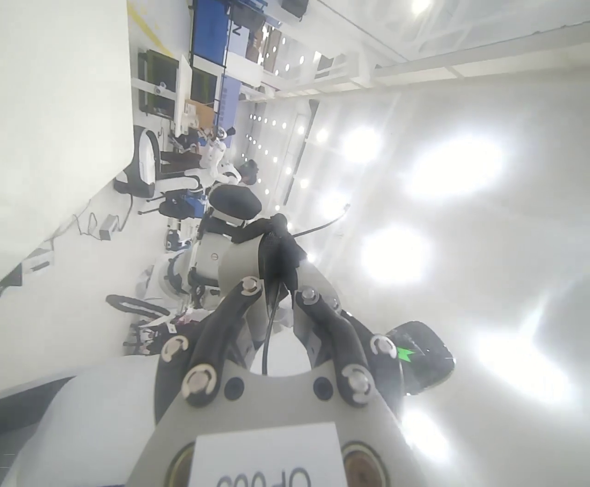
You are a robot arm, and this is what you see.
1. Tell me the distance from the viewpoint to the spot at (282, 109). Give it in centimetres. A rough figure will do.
The spot at (282, 109) sits about 643 centimetres away.
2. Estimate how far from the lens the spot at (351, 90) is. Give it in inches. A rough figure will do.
The camera is 194 inches from the spot at (351, 90).
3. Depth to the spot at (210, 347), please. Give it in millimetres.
That's 70 millimetres.
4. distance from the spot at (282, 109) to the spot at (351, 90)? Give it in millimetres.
About 2305 millimetres.
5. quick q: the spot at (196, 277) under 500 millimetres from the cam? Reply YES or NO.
YES.
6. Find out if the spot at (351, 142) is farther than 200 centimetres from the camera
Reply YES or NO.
YES.
